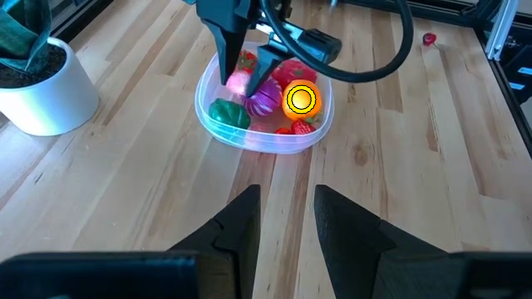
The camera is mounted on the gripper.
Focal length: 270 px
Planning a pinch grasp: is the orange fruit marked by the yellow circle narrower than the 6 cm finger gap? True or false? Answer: True.
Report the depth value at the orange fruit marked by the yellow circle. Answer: 32.6 cm.
